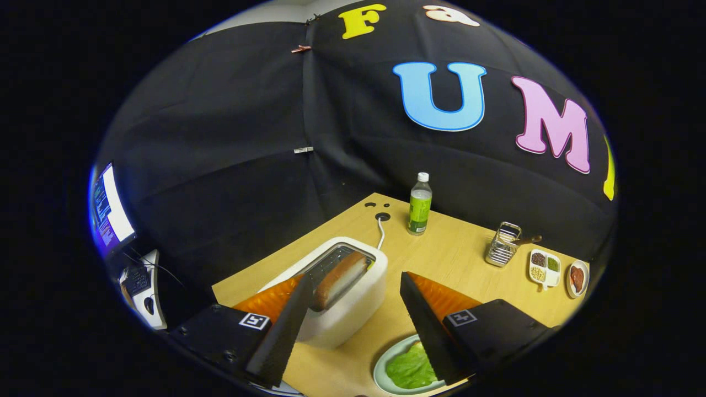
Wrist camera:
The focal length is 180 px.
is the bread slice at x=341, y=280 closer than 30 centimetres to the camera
yep
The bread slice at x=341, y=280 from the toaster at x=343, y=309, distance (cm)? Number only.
4.4
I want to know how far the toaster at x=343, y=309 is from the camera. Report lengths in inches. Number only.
7.2
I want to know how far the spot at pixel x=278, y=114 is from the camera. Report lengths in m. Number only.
0.662
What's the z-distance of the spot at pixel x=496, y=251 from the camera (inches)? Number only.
14.6
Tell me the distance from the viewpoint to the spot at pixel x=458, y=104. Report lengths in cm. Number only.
43.1
